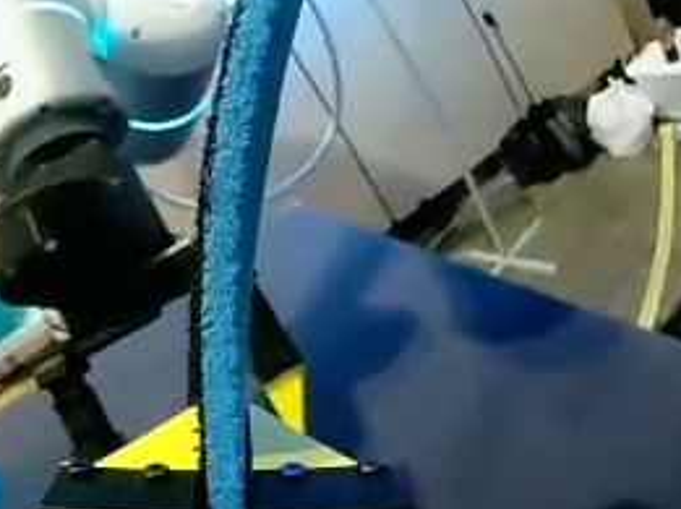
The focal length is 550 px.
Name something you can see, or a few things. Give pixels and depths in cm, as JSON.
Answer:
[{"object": "insole", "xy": [259, 82], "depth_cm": 6.7}]

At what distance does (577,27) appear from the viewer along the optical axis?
237.0 centimetres

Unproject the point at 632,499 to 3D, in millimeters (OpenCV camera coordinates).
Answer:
(174, 141, 263)

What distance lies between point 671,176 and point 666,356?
1.755 m

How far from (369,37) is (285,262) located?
1597 mm

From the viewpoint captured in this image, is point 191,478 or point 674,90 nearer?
point 191,478

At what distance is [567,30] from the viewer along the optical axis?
2361 mm

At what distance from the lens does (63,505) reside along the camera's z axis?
70 millimetres

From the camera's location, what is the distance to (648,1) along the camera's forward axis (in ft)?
6.424

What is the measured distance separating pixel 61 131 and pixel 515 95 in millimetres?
2444

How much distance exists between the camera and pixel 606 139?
205.3cm

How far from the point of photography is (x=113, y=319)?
260 millimetres

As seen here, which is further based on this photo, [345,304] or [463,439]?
[345,304]

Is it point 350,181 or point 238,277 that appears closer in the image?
point 238,277

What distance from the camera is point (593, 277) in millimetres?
1600

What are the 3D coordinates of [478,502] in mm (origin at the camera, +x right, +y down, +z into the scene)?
(95, 159, 325)

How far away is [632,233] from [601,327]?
1478 millimetres

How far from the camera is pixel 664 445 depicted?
0.916 feet
